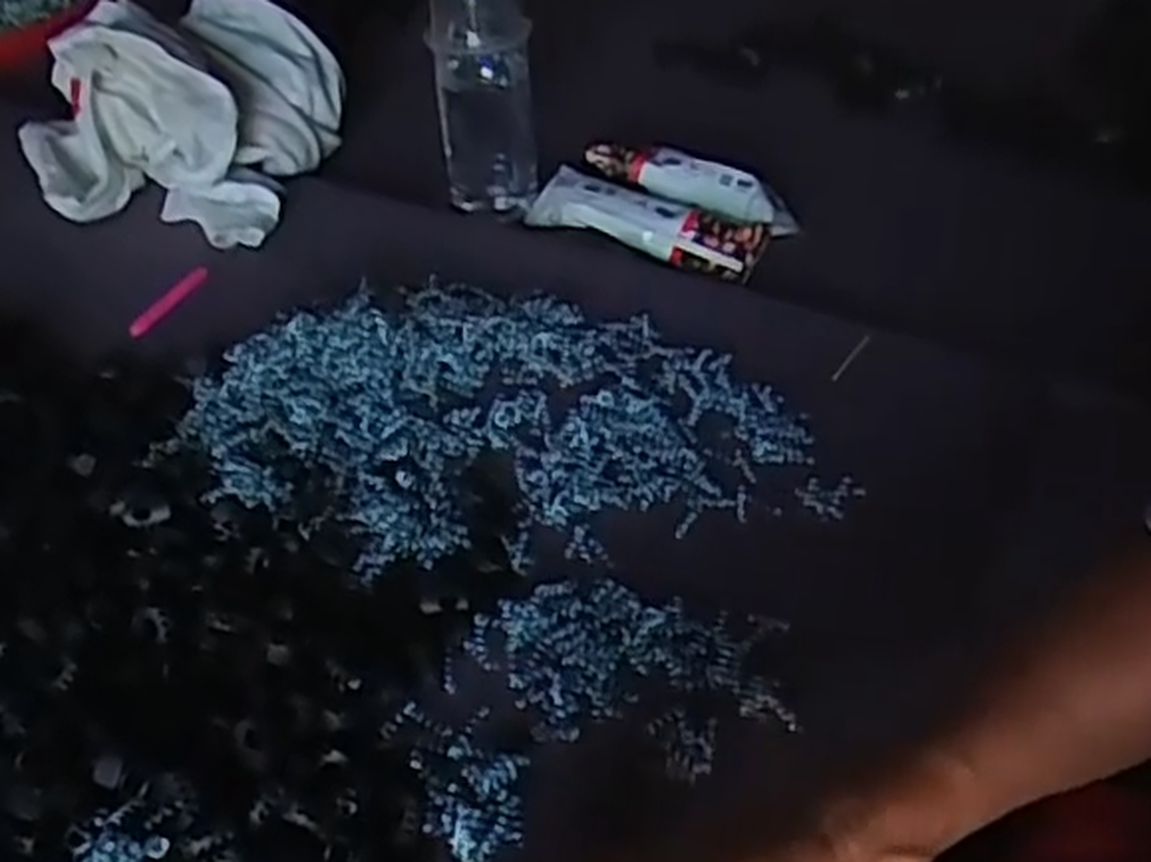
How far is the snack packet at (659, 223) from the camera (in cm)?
72.4
